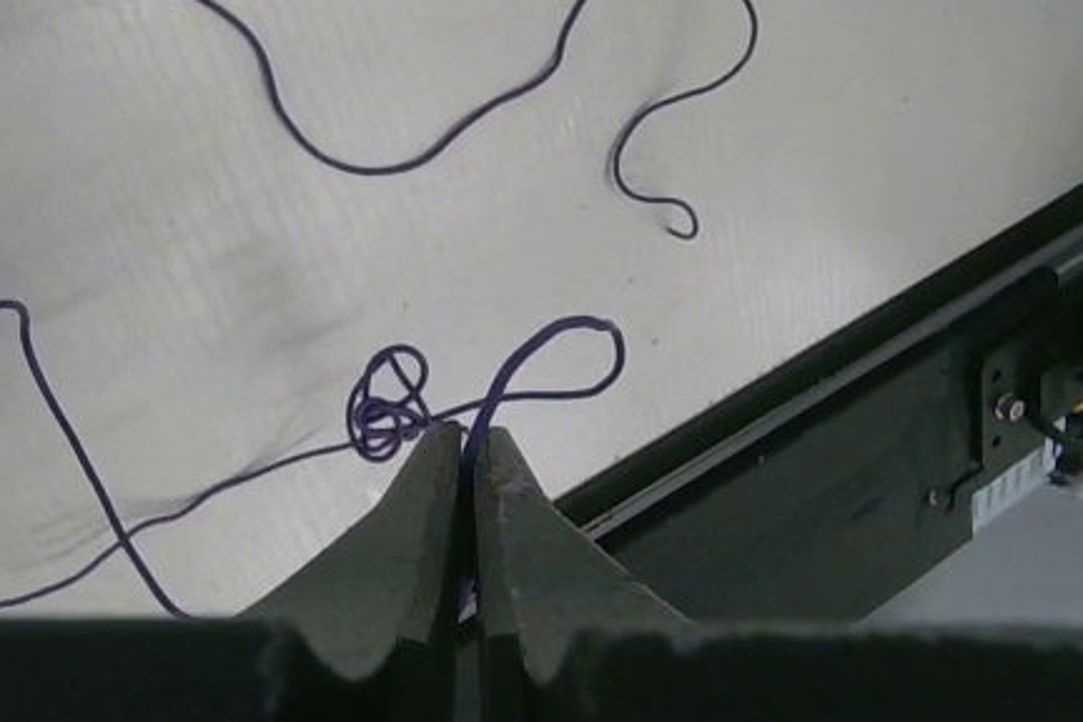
How far does the knot at (379, 422) lie from the point of view of this shot? Estimated at 31.5 centimeters.
How wide is the knot at (379, 422), for grasping purposes? Something like 2.6 centimeters.
